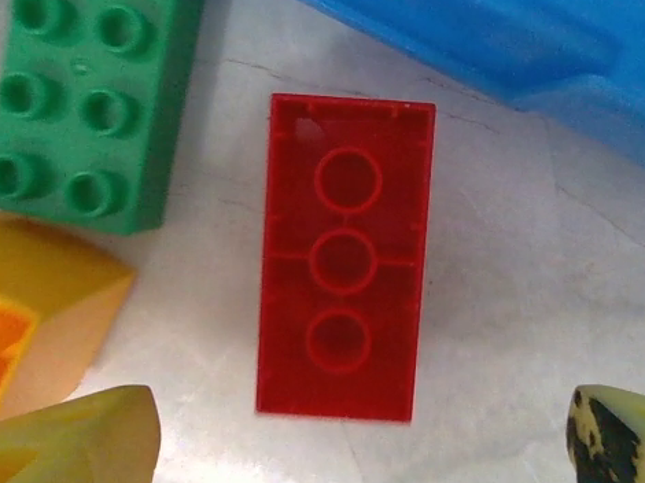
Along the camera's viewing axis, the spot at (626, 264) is 125 mm out.
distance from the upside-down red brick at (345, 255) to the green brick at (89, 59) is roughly 64 mm
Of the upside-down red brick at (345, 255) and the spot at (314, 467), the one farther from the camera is the spot at (314, 467).
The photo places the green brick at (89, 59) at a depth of 108 mm.
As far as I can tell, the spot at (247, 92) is 124 mm from the camera.
